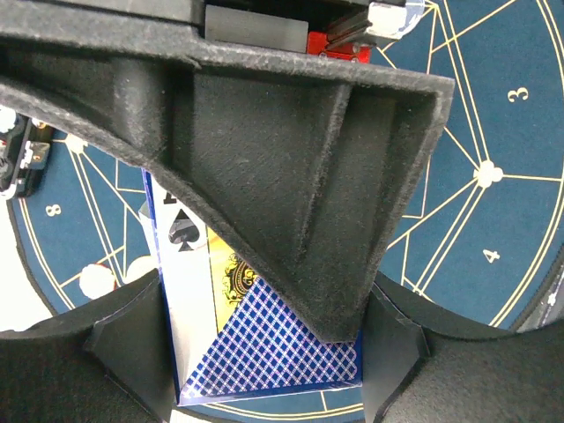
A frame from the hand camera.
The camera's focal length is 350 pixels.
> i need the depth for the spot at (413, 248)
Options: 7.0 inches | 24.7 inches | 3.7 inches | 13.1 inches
13.1 inches
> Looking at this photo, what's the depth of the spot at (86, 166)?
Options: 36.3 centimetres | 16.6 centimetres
36.3 centimetres
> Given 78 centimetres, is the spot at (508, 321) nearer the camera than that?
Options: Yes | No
Yes
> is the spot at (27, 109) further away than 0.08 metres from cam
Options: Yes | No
No
